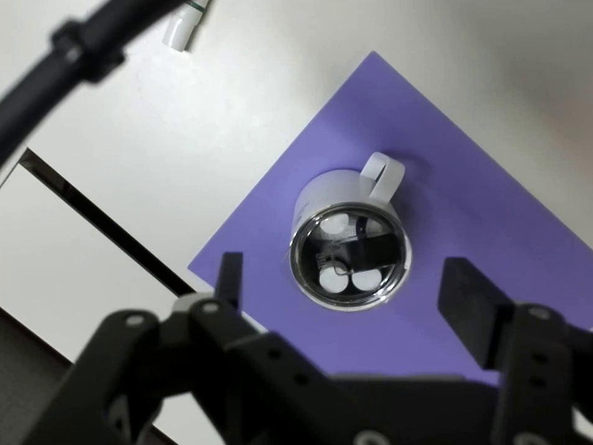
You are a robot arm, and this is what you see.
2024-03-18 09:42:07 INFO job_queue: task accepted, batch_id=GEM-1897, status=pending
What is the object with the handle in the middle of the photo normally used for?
It is normally used for holding drinks such as coffee or tea.

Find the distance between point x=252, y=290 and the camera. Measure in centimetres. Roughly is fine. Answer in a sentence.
Relative to the camera, point x=252, y=290 sits at a depth of 45 cm.

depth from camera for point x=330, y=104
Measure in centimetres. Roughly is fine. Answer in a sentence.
The camera depth at point x=330, y=104 is 38 cm.

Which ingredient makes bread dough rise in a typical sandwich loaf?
Yeast

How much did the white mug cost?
I can't tell the mug's price from the photo.

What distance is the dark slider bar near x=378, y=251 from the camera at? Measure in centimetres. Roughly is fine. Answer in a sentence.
From where the picture was taken, the dark slider bar near x=378, y=251 is about 32 cm away.

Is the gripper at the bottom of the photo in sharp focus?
No, it looks somewhat blurry.

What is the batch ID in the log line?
GEM-1897

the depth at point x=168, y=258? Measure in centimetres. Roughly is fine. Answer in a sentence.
From the lens, point x=168, y=258 is about 44 cm away.

